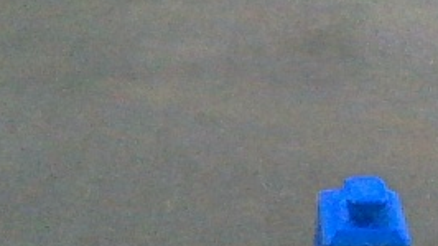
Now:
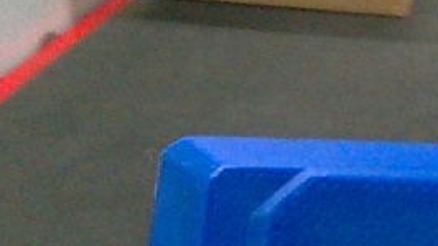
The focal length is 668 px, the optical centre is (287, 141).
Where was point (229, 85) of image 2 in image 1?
out of view
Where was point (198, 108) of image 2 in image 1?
[98, 8]
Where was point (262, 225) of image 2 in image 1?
moved
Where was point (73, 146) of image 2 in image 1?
out of view
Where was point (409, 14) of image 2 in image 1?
out of view
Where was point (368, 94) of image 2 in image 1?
out of view
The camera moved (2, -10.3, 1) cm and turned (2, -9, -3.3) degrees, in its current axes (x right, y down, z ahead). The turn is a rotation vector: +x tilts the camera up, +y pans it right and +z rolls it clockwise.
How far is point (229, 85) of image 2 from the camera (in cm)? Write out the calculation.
Match in image 1: out of view, so can't triangulate
Depth by eye ~ 90.8 cm
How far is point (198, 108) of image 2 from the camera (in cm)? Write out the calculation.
Match in image 1: (98, 8)
Lens distortion: small
Without the rotation = (98, 8) rotated by (-2, 9, 3.3) degrees = (215, 28)
Parallax in y = 28 - 108 = -80 px
Pixels from centre = 28 - 141 = -113 px
Depth = (focal length * move down - pixels from centre * move ahead) / parallax = (668 * (-10.3) - (-113) * 1) / (-80) = (-6880.4 - (-113)) / (-80) = -6767.4 / (-80) = 84.6 cm
